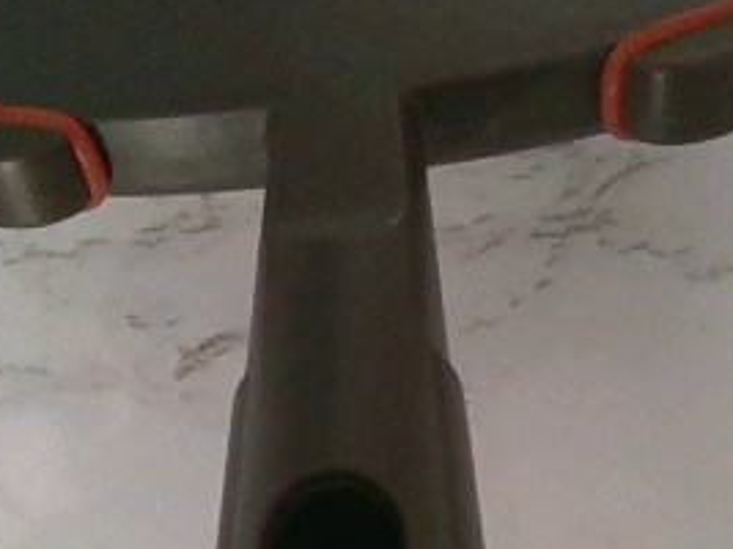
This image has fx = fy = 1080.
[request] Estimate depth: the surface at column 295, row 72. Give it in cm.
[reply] It's about 14.8cm away.
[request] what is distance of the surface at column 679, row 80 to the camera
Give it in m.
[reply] The depth is 0.141m.
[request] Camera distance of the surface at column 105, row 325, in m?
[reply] About 0.209m.
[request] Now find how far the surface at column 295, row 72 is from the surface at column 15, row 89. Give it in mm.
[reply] It's about 42mm.
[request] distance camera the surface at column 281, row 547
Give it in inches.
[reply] It's roughly 3.5in from the lens.
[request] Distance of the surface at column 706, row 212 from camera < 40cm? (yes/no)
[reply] Yes
